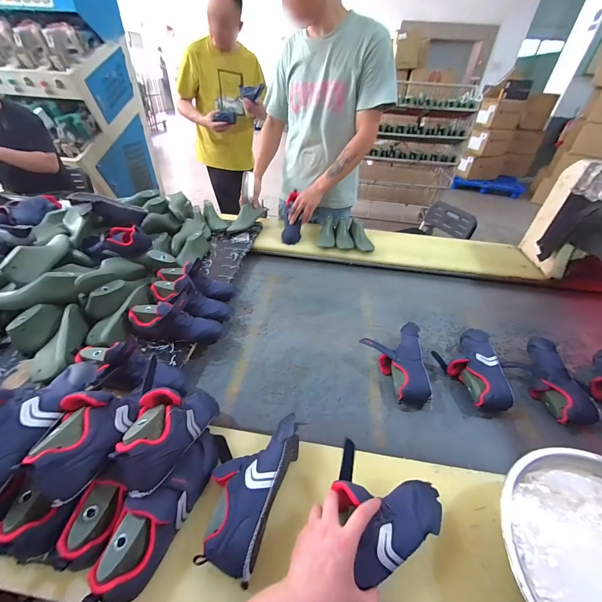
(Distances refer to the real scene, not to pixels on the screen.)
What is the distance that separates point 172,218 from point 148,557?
101.4 cm

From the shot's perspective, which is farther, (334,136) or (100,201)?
(334,136)

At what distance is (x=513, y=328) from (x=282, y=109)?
1.25m

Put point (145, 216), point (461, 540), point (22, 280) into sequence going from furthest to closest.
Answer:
1. point (145, 216)
2. point (22, 280)
3. point (461, 540)

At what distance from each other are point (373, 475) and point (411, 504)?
9.6 cm

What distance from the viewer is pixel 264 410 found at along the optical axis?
666mm

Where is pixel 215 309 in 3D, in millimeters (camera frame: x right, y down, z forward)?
(-244, 26, 810)

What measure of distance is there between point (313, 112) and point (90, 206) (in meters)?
0.86

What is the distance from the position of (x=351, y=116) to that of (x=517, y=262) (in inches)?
36.77

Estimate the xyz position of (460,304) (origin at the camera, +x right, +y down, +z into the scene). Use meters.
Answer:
(0.571, 0.014, 1.014)

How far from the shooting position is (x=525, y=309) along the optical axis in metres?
1.02

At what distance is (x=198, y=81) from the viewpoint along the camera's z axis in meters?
1.70

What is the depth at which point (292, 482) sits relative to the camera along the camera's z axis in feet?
1.68

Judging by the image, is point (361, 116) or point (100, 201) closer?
point (100, 201)

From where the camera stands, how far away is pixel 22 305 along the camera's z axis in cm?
67.2

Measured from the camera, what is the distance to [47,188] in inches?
67.29

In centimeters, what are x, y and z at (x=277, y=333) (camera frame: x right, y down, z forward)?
(-7.3, 9.8, 86.3)

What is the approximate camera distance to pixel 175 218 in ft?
3.57

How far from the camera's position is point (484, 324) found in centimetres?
96.3

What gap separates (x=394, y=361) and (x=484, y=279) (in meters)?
0.71

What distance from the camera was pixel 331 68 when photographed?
3.288 feet

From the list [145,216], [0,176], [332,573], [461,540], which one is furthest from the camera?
[0,176]

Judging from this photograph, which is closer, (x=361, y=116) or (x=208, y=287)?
(x=208, y=287)
